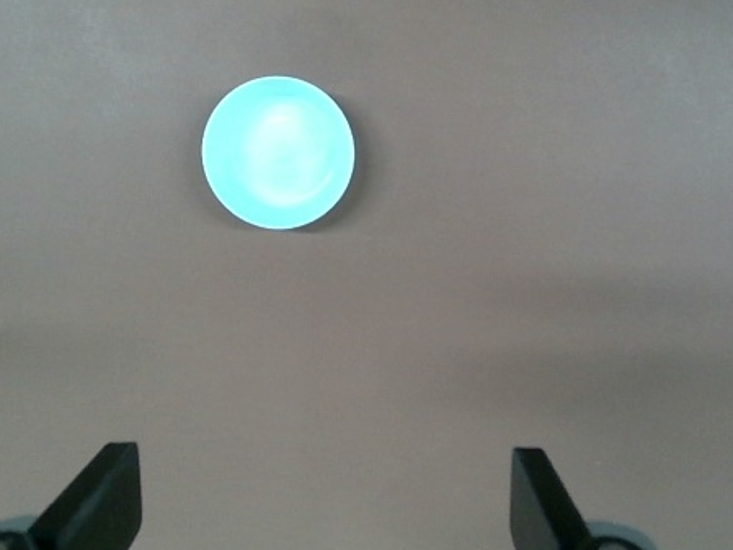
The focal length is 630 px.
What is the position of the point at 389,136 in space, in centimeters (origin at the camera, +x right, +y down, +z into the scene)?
(2.0, -11.8, 53.2)

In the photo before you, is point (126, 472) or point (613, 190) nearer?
point (126, 472)

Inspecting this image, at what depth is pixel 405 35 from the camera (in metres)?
0.515

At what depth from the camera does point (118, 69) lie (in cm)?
52.3

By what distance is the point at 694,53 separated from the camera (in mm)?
515

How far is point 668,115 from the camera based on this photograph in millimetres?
526

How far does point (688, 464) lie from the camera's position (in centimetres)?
58.9

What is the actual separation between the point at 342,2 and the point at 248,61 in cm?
9.2

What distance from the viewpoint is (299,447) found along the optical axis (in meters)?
0.591

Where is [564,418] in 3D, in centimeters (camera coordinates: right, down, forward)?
(18.0, 13.0, 58.1)

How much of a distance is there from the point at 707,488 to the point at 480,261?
305 millimetres

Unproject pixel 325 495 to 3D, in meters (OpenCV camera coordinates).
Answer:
(-0.038, 0.203, 0.600)

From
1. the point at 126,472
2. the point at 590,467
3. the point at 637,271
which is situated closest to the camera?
the point at 126,472

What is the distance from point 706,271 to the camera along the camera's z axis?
553mm

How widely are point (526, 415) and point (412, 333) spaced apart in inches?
5.10

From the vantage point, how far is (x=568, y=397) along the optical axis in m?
0.577

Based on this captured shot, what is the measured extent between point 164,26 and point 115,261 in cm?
20.7

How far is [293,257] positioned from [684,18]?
15.31 inches

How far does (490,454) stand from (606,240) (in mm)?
220

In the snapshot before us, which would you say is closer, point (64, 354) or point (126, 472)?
point (126, 472)

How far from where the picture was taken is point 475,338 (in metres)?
0.567

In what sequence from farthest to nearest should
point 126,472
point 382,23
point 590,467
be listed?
point 590,467 → point 382,23 → point 126,472

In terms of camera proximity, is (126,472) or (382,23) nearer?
(126,472)
